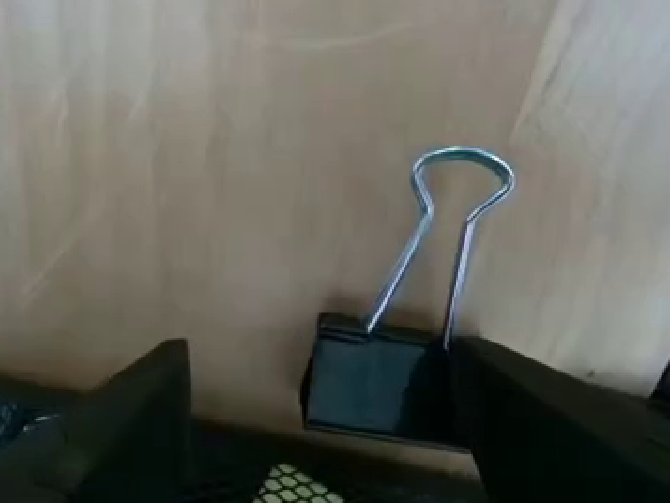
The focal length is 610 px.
tool tip to the black binder clip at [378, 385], in tool frame
Move 0.010 metres to the right, 0.005 metres down and 0.003 metres back.
